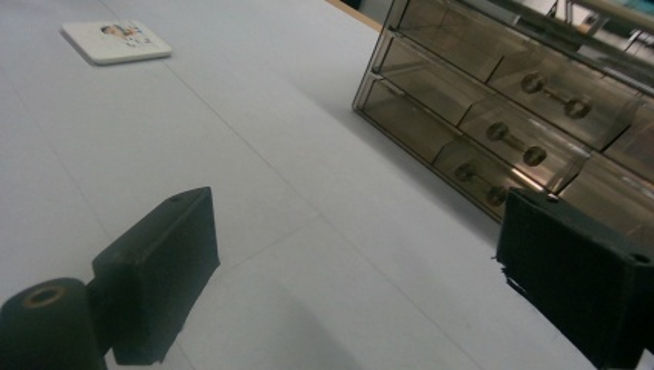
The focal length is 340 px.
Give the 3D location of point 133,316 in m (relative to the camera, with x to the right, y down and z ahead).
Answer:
(-0.036, 0.025, 0.063)

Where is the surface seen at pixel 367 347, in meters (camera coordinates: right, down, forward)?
(0.018, 0.070, 0.142)

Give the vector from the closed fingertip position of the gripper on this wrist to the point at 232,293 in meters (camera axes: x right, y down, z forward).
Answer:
(-0.049, 0.040, 0.030)

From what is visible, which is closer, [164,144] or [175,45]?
[164,144]

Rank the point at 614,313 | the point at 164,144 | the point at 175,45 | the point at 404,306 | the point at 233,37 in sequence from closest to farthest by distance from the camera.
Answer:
1. the point at 614,313
2. the point at 404,306
3. the point at 164,144
4. the point at 175,45
5. the point at 233,37

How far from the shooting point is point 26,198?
0.485ft

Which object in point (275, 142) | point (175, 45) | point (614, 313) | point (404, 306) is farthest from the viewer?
point (175, 45)

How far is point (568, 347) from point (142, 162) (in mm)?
242

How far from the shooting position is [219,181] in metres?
0.186

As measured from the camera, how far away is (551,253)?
77 mm

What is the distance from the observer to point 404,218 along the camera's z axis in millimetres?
206

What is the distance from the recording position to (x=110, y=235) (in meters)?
0.146

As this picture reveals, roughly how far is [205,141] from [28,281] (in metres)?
0.109

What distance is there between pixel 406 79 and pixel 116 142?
0.188 m

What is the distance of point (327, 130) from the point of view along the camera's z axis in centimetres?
25.0

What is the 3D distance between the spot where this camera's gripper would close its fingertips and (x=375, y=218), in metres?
0.090

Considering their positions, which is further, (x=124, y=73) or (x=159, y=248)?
(x=124, y=73)

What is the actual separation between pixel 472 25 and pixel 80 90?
0.242 meters

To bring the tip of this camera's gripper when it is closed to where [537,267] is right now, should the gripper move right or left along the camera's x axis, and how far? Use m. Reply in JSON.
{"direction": "right", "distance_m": 0.042}

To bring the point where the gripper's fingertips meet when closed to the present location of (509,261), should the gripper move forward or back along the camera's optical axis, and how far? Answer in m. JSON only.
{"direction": "back", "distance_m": 0.023}

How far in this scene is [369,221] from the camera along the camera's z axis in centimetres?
19.6

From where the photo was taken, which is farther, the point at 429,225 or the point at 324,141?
the point at 324,141

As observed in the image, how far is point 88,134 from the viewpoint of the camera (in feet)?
0.601

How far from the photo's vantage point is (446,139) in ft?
0.762

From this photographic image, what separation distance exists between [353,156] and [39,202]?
0.174m

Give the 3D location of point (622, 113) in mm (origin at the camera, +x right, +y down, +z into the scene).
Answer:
(146, -35, 164)

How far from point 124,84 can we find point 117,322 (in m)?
0.209
